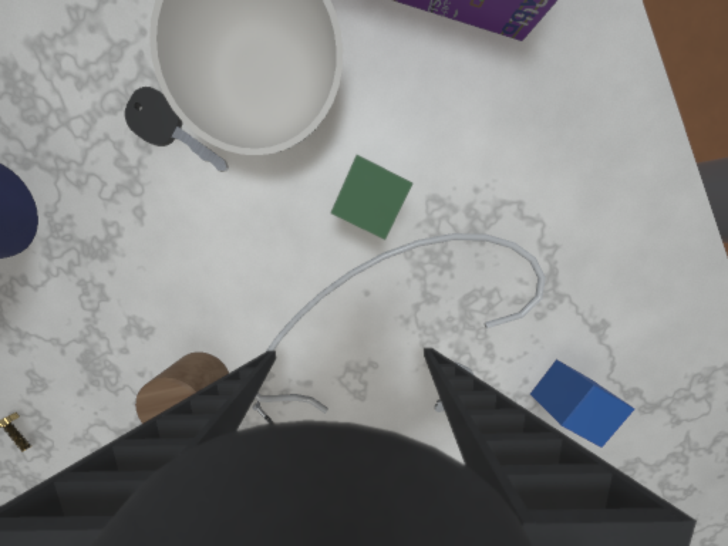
The 3D distance between the key at 164,124 and the cube at 371,196 comes to 12 cm.
The estimated depth of the cube at 371,196 from the camera is 12 cm.
In terms of distance to the camera, between the bolt at 262,413 and the bowl at 248,68 the larger belongs to the bolt.
Between the cylinder at 178,383 and the bowl at 248,68, the distance is 17 cm.
